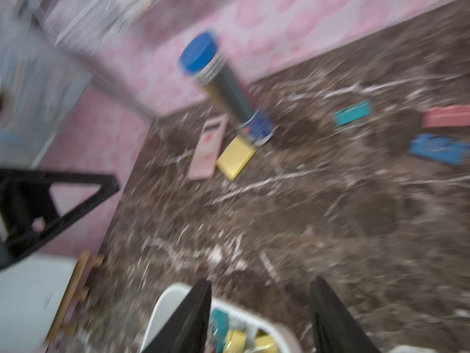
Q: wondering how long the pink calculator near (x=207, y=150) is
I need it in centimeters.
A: 16.8 cm
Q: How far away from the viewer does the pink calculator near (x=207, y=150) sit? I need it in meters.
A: 0.498 m
